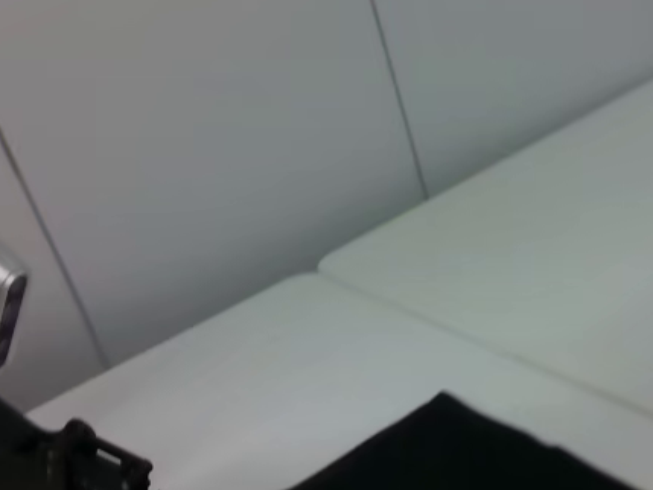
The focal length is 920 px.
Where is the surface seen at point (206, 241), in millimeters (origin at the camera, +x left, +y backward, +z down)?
(125, -976, -4)

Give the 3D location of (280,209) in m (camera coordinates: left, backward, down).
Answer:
(0.049, -0.996, -0.039)

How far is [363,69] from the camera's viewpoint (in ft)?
3.235

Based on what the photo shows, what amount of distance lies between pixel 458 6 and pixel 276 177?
27.6cm

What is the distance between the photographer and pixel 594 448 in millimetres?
545

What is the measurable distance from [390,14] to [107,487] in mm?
643

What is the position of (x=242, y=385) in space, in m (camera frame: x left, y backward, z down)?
(0.068, -0.762, 0.115)

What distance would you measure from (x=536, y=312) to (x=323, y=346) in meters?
0.182

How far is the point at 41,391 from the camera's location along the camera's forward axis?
0.950m

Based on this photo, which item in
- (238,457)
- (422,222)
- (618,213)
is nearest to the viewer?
(238,457)

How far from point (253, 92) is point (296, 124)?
57mm

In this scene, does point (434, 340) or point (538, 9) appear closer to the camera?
point (434, 340)

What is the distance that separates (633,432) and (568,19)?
25.46 inches

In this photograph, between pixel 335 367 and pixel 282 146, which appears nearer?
pixel 335 367

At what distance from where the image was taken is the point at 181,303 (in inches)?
38.76

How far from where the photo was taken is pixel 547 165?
3.233ft

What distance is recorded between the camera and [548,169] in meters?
0.970

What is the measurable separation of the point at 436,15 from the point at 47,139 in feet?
1.385

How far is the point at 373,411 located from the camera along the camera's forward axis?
660 mm

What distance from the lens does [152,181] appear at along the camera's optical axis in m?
0.939

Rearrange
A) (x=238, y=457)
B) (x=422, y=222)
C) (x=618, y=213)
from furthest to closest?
(x=422, y=222)
(x=618, y=213)
(x=238, y=457)

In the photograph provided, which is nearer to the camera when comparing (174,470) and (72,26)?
(174,470)

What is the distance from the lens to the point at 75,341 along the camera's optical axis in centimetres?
95.5
